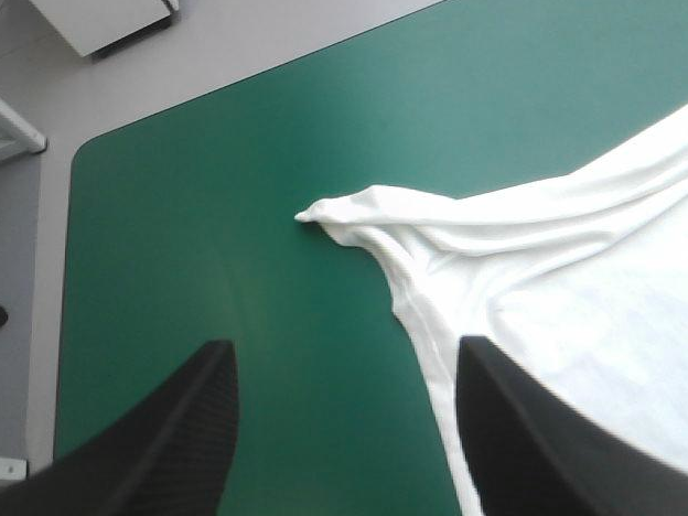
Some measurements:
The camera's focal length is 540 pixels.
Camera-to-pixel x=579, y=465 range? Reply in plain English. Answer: Maybe 0.071 meters.
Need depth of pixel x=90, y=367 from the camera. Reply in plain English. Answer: The camera is 0.532 meters from pixel x=90, y=367.
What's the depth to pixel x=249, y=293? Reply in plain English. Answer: 0.514 meters.
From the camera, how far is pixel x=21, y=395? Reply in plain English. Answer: About 1.544 meters.
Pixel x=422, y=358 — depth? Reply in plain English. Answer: It's about 0.441 meters away.
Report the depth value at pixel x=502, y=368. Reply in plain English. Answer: I'd estimate 0.100 meters.
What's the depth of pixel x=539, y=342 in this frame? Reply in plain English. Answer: It's roughly 0.423 meters from the lens.
